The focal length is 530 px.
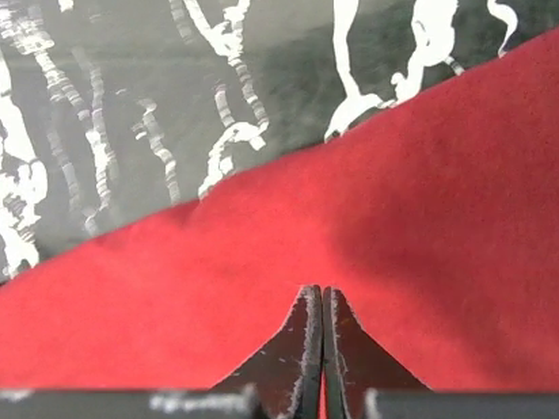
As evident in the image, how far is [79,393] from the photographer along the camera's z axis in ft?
0.12

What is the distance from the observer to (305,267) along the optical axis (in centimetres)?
16.6

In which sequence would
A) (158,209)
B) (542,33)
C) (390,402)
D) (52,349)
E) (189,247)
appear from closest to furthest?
(390,402) < (542,33) < (189,247) < (158,209) < (52,349)

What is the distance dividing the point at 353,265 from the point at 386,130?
4.0 cm

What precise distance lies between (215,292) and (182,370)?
50 millimetres

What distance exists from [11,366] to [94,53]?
0.20 meters

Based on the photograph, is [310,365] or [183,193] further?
[183,193]

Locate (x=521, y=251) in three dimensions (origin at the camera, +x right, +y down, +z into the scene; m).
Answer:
(0.060, 0.010, 0.126)

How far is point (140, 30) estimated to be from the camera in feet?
0.67

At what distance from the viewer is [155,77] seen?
0.679 feet

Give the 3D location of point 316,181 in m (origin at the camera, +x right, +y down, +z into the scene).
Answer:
(0.011, -0.008, 0.154)

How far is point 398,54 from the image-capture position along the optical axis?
0.480 ft

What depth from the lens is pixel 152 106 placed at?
0.695 feet

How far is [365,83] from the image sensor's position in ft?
0.51

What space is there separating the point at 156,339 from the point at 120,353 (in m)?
0.03

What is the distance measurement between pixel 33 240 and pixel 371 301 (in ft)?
0.69

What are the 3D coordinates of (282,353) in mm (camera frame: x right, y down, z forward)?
(1, 26, 97)

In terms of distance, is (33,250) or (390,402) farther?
(33,250)

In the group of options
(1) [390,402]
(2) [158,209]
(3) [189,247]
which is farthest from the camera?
(2) [158,209]

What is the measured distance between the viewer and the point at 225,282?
19.2 cm

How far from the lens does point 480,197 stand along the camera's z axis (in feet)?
0.42

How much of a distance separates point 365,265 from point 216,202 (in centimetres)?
5.9
